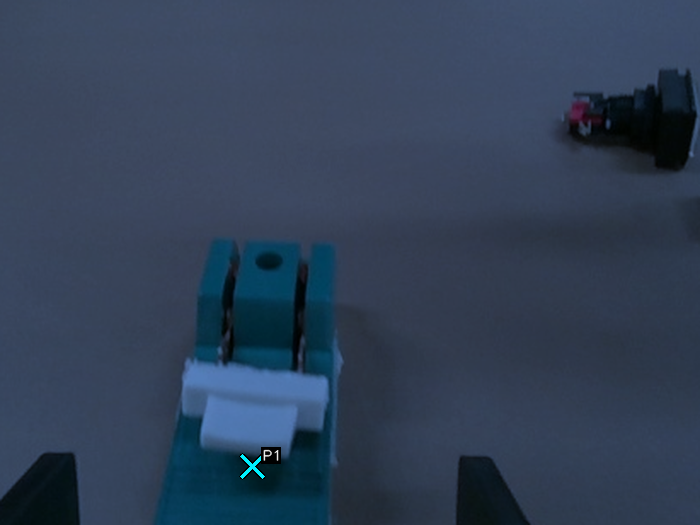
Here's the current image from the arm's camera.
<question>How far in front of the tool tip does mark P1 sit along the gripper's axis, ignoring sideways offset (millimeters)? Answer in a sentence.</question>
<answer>Counting only the direction the gripper points, mark P1 is ahead of the jaw tips by 7 mm.</answer>
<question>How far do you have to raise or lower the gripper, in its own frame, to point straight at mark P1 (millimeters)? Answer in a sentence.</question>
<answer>Seen from the wrist camera, mark P1 sits off the gripper axis vertically, at 4 mm up.</answer>
